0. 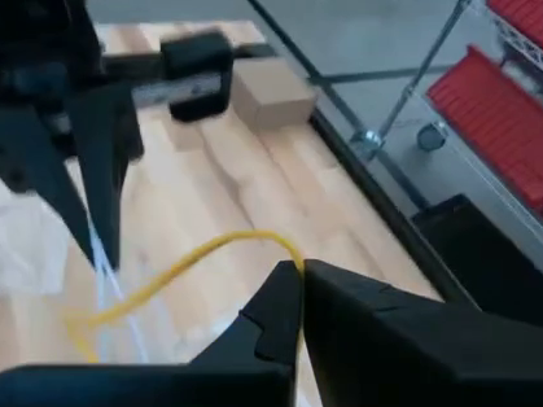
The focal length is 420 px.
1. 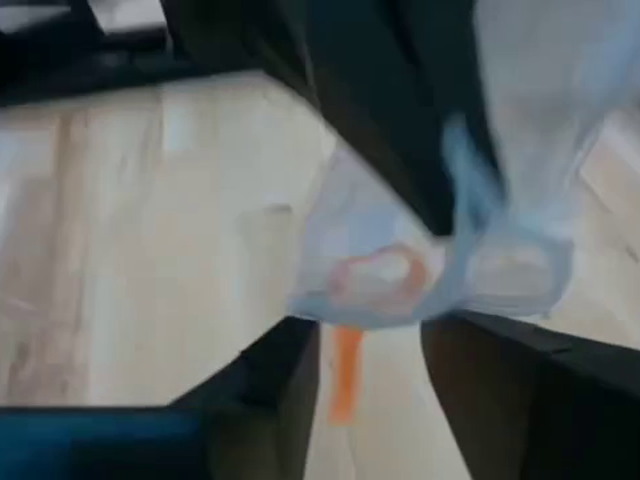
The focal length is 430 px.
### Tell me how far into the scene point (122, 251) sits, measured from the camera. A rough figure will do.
Looks like 0.3 m.

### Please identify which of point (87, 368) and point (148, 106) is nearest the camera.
Point (87, 368) is in front.

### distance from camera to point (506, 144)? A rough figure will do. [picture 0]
Approximately 1.3 m.

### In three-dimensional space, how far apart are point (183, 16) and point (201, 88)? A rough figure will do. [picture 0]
The distance is about 2.2 m.

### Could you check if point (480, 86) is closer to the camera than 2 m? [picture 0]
Yes.

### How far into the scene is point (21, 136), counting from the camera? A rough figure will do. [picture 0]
Depth: 0.2 m.

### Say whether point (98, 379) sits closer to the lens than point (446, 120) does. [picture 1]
No.

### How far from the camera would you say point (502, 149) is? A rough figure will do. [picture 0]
1.3 m, roughly.

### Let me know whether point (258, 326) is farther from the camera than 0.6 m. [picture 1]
No.

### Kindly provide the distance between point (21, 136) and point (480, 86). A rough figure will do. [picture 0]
Best guess: 1.5 m.

